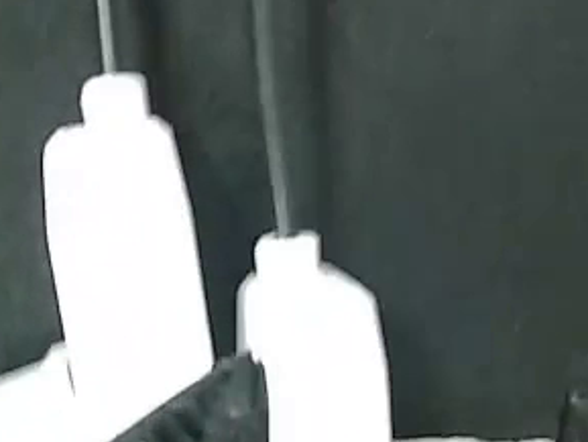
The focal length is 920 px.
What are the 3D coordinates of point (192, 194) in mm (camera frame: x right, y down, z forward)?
(-18, -5, 165)

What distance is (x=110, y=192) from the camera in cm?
13.6

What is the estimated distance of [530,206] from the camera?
17.6 cm

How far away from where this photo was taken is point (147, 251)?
137mm

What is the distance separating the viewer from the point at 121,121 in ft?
0.458

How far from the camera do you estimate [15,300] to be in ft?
0.526

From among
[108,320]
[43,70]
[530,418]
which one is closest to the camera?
[108,320]

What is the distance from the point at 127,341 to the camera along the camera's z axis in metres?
0.138

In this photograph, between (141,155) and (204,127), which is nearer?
(141,155)

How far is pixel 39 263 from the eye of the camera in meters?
0.160

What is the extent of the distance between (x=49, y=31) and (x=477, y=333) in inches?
3.71

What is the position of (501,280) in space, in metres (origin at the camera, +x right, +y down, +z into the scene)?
(0.040, 0.011, 0.176)

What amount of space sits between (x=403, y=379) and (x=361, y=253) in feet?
0.085

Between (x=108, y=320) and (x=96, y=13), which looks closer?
(x=108, y=320)

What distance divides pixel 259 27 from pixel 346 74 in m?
0.018

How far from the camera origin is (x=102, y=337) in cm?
13.7

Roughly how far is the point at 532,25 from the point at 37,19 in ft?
0.291

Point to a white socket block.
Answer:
[318,428]
